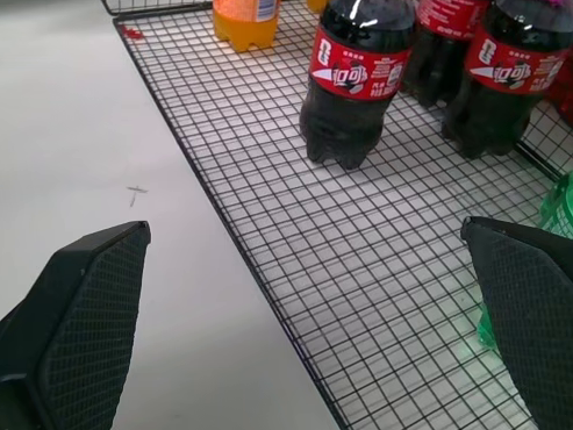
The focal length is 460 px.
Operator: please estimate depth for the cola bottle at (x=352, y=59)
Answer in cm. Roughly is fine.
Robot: 28 cm
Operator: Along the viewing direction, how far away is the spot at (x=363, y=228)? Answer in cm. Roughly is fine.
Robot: 31 cm
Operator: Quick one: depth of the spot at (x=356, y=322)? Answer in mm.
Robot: 262 mm
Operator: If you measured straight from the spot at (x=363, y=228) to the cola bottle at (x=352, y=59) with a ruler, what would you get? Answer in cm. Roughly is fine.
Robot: 11 cm
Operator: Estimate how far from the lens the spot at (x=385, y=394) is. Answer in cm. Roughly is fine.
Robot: 24 cm
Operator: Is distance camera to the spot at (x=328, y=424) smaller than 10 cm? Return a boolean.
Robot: False
